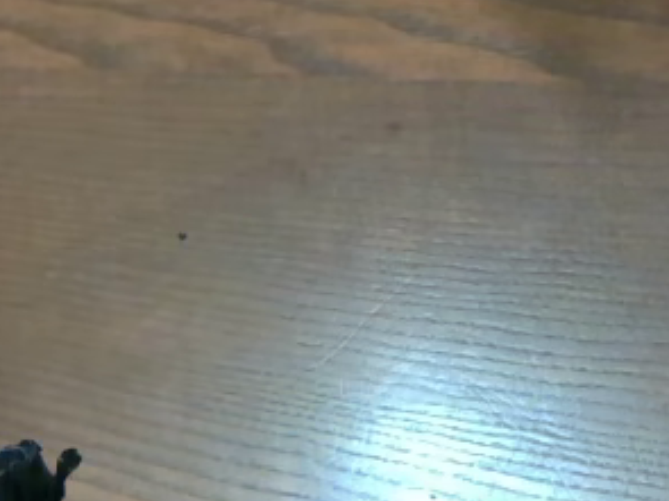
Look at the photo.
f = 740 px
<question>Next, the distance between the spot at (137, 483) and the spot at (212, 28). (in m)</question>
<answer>roughly 0.179 metres</answer>
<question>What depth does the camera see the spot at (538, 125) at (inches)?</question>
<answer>roughly 9.1 inches</answer>
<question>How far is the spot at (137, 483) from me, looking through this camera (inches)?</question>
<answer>roughly 11.9 inches</answer>
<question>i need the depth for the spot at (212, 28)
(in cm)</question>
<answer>roughly 26.9 centimetres</answer>
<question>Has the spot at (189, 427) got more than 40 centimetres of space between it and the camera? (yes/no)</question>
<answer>no</answer>
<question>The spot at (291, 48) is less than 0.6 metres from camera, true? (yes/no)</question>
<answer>yes</answer>
